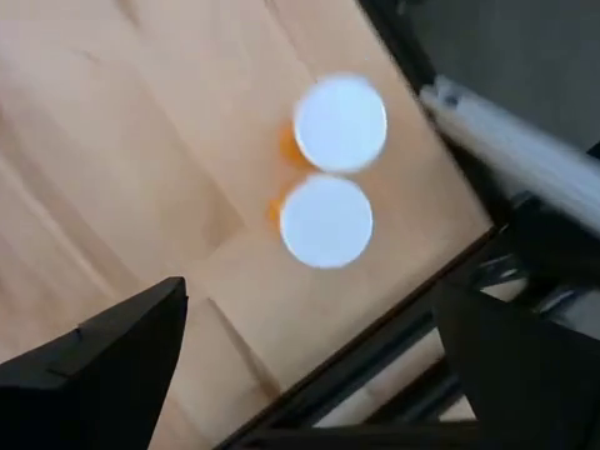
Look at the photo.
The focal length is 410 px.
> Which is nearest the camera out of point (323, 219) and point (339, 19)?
Point (323, 219).
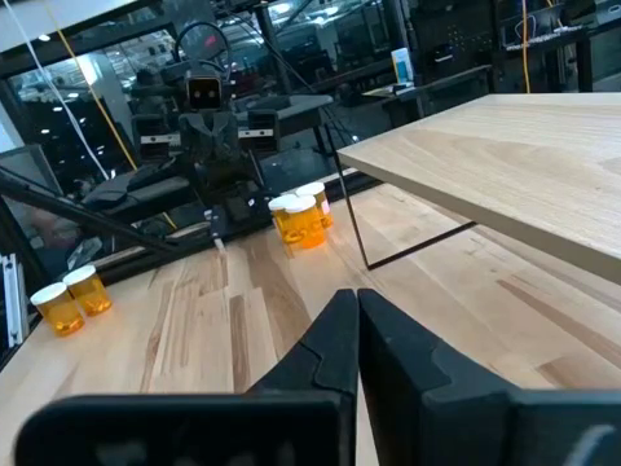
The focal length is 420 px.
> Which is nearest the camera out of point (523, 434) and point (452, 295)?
Point (523, 434).
